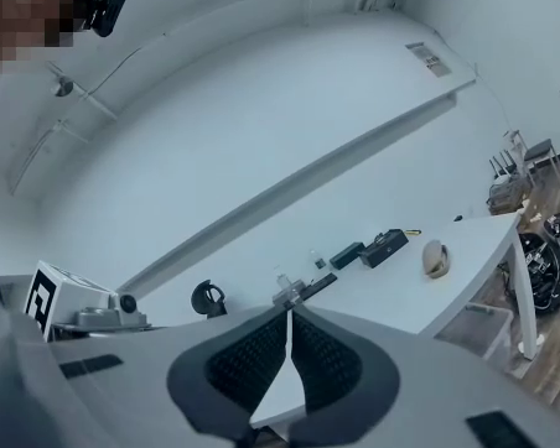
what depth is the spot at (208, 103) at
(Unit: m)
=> It's roughly 1.36 m from the lens.
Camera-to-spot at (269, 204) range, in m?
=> Looks like 1.40 m.
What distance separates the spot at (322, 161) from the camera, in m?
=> Looks like 1.35 m.
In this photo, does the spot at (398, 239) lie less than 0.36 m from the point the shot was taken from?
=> no
